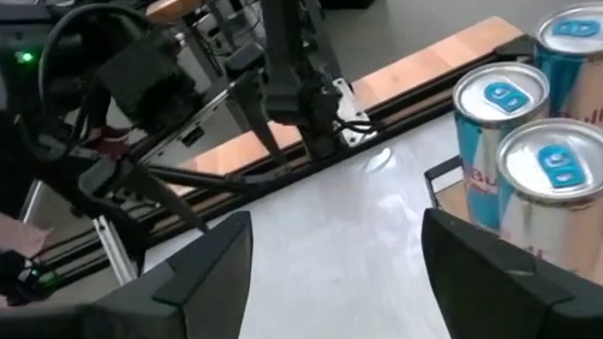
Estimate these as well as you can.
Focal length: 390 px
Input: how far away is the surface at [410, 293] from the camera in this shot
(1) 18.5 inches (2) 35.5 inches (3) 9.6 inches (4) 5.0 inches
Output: 1
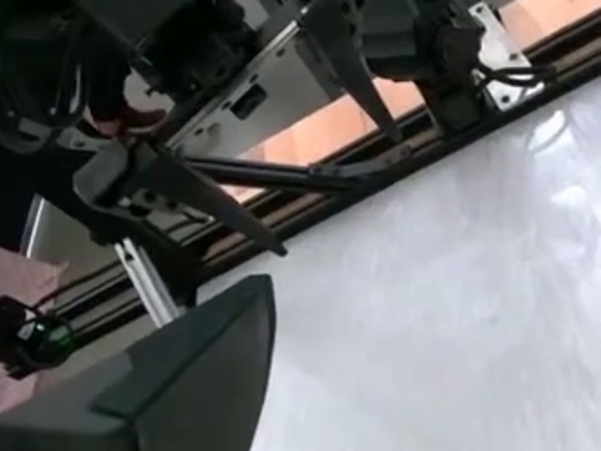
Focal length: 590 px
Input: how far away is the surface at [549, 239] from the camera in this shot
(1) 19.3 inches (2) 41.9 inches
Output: 1
